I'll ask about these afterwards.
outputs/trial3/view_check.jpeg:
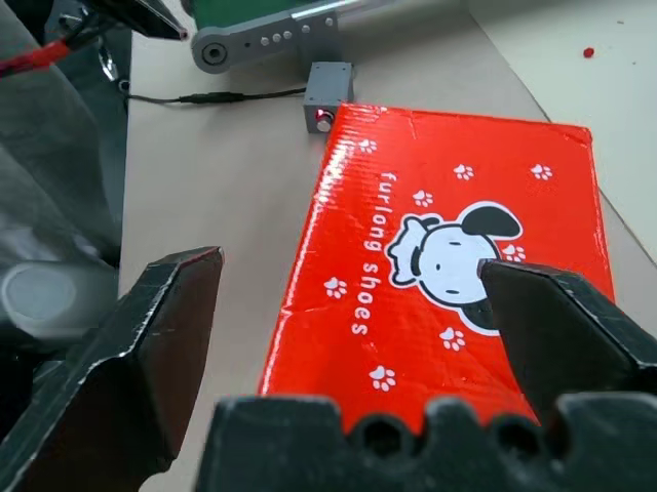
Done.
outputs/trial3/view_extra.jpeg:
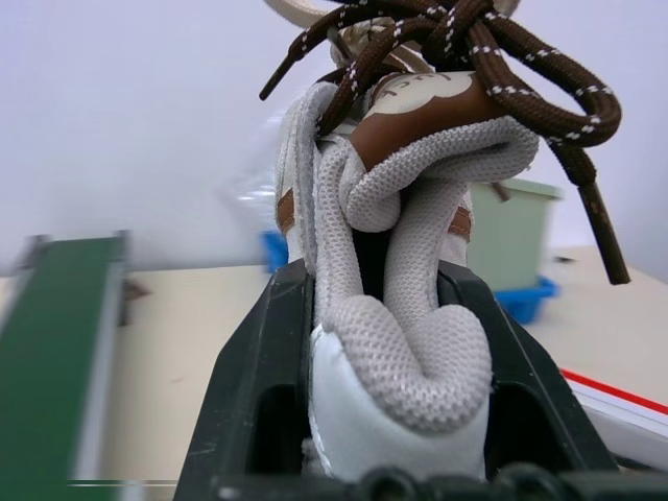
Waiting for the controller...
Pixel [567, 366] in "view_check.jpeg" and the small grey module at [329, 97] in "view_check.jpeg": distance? 31.6 centimeters
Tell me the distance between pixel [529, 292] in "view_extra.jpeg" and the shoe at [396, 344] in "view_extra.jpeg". 47.7 centimeters
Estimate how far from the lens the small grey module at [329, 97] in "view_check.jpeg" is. 34.7 centimeters
